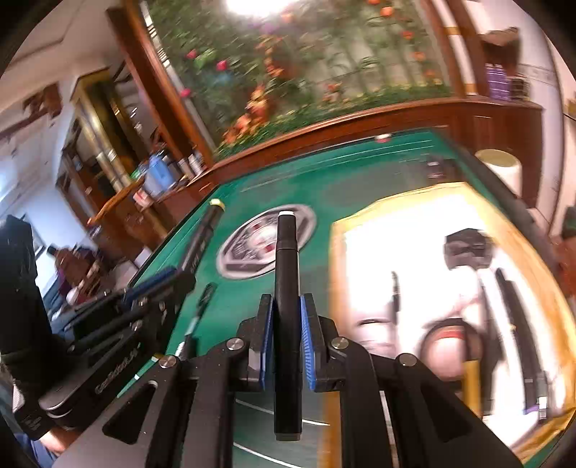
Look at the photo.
The range offset of the point at (234, 126) beyond the point at (240, 226) is 89.8 cm.
The z-distance from the camera to the point at (356, 313) is 19.2 cm.
Looking at the point at (329, 168) and the point at (437, 334), what sits nearer the lens is the point at (437, 334).
Along the camera's viewing axis, the point at (167, 285) is 13.5 cm out.
The camera sees the point at (435, 360) at a depth of 12.1 cm.
The straight-line distance between the point at (435, 360) and the point at (240, 226) is 42.3 cm.
